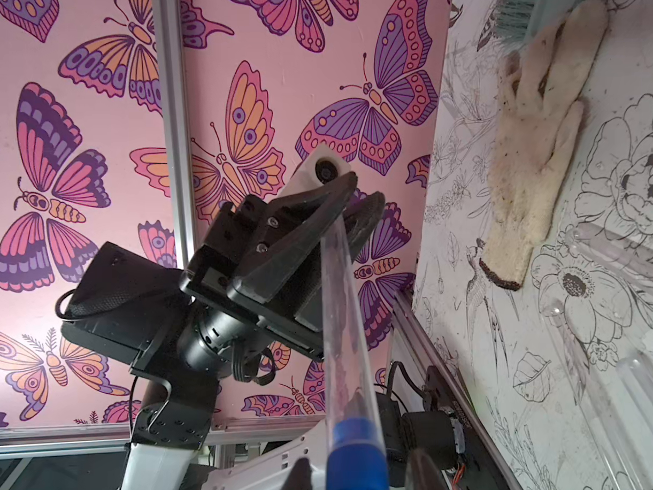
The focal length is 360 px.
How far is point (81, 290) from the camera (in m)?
0.23
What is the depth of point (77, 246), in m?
0.61
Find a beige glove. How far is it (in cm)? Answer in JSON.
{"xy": [541, 112], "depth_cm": 29.3}
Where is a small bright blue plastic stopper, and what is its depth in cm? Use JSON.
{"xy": [355, 464], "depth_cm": 8.3}
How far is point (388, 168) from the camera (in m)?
0.64
